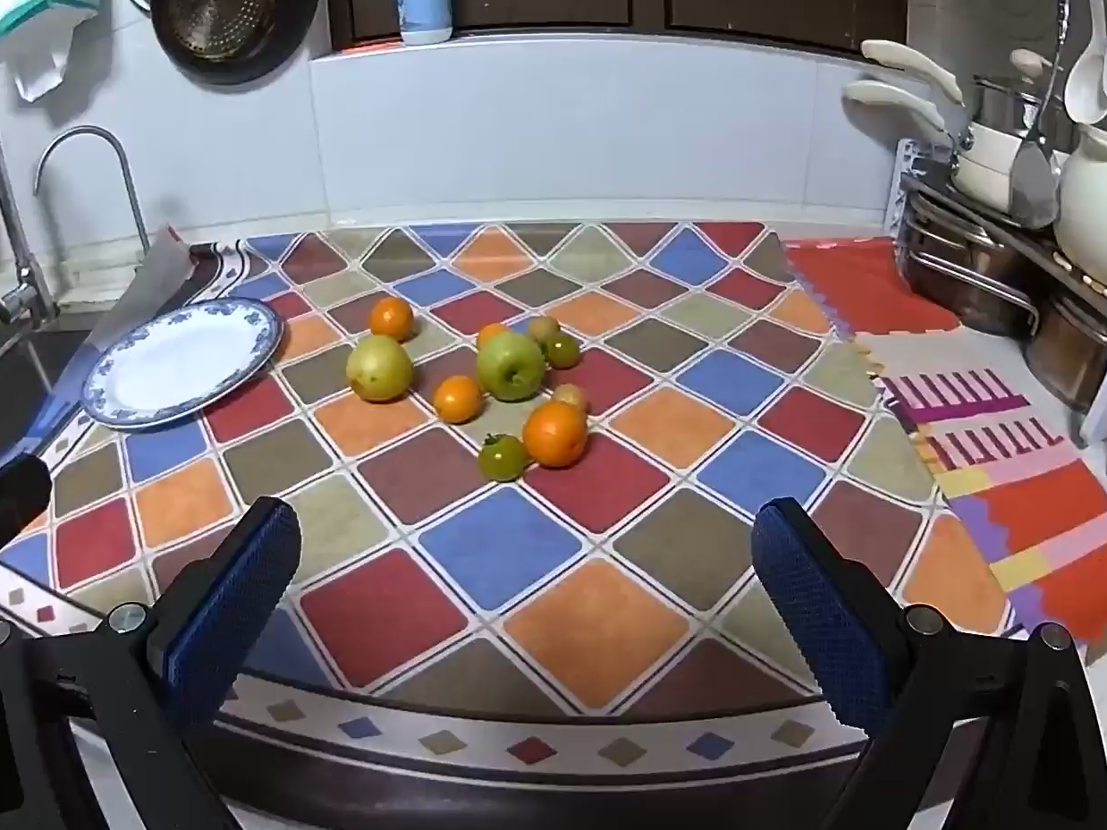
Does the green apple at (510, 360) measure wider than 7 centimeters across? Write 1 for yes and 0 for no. 0
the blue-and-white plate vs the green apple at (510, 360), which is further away the blue-and-white plate
